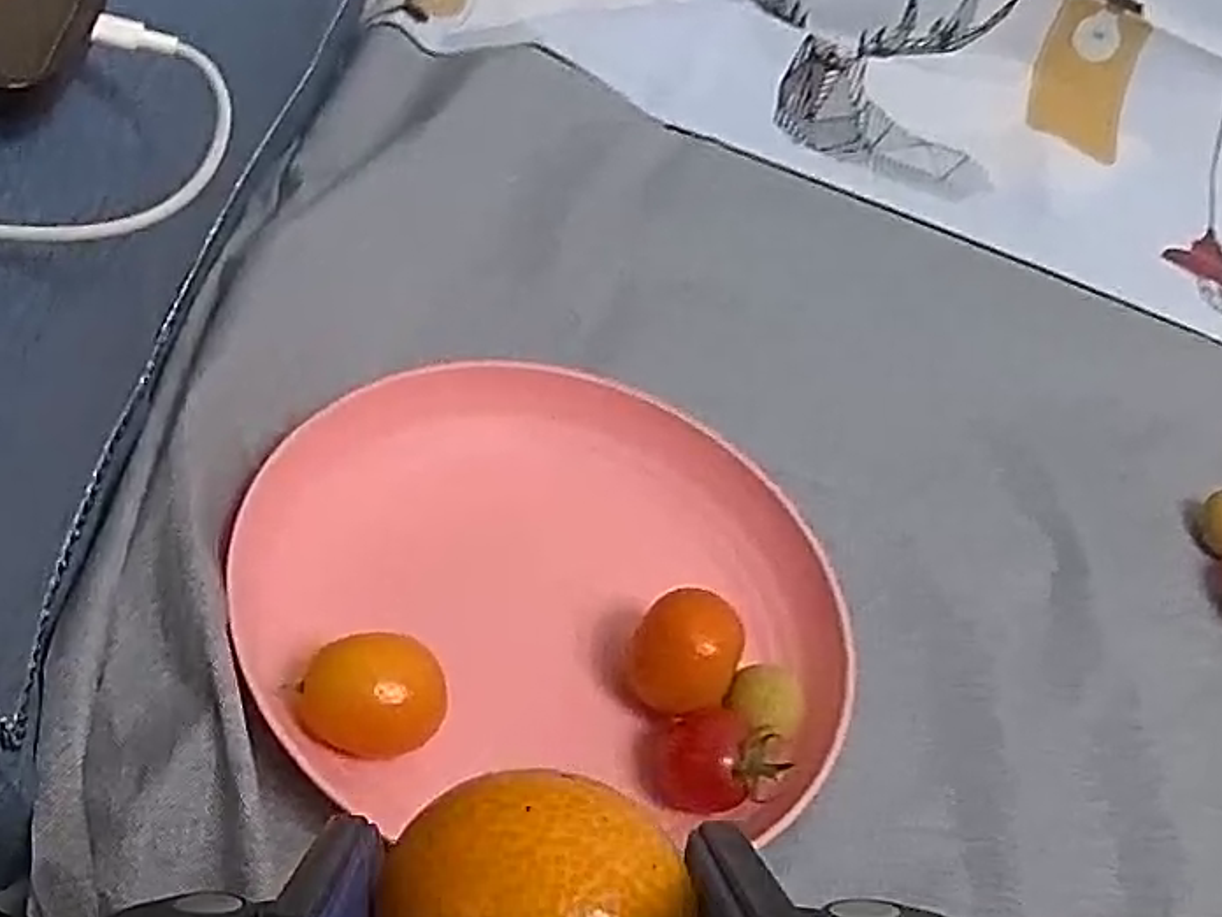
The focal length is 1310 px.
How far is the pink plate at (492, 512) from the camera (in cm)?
43.0
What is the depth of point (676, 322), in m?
0.545
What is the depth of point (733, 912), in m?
0.118
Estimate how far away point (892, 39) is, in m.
0.710
